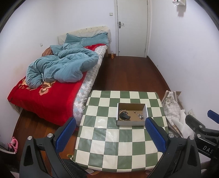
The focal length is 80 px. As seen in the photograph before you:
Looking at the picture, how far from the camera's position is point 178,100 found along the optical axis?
837mm

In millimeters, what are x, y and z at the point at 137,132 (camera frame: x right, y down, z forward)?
(163, 231, 436)

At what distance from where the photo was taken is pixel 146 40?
1854 mm

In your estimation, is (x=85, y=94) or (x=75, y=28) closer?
(x=85, y=94)

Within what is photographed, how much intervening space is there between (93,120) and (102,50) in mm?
1320

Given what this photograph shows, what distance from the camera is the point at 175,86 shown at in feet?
3.31

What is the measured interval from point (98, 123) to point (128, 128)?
18.6cm

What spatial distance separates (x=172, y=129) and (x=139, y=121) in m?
0.59

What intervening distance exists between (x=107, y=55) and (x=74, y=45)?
1.06 meters

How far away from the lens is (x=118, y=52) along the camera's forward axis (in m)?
2.24

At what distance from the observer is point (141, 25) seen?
1553 mm

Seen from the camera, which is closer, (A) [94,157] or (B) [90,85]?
(A) [94,157]

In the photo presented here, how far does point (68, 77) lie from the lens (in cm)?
64.3

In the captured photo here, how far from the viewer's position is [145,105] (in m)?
0.49

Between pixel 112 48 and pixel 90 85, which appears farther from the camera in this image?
pixel 112 48

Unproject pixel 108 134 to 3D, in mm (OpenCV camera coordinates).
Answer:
(-9, 236, 440)

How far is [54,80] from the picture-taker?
29.76 inches
